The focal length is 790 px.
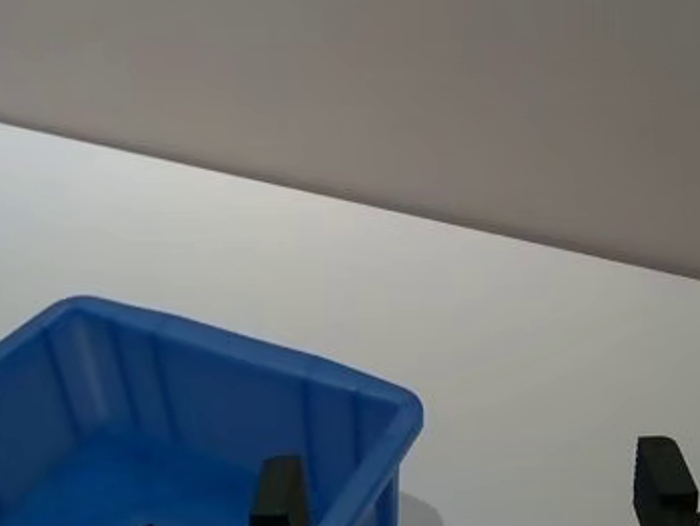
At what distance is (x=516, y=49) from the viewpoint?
0.48 metres

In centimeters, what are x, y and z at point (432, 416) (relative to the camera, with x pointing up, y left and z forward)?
(-7.8, -4.2, 39.9)

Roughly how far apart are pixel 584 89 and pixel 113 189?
13.85 inches

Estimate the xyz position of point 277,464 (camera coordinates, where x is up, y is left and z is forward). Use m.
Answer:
(-0.042, 0.015, 0.169)

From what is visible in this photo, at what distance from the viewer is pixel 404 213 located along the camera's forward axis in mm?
585

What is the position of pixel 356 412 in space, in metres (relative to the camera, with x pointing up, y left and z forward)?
(-0.059, -0.003, 0.316)

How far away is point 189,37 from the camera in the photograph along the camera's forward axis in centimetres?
60.0

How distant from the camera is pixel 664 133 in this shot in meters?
0.46

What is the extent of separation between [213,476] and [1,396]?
0.10 metres

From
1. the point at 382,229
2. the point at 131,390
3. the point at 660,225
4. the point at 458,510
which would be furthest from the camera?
the point at 382,229

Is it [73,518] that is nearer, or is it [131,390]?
[73,518]

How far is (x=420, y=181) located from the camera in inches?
22.35

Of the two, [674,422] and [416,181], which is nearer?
[674,422]

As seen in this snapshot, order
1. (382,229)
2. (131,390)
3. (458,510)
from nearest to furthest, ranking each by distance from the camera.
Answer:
(458,510) → (131,390) → (382,229)

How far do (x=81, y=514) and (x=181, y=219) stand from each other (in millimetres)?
257

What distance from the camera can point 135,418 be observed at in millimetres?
390

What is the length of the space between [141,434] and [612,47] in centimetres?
33.6

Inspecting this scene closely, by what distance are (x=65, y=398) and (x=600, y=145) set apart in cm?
33.6

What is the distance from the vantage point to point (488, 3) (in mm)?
480

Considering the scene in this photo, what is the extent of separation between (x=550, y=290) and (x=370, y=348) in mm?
124

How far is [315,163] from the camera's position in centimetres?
60.4

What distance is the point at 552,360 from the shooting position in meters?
0.43

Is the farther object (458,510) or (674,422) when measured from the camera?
(674,422)
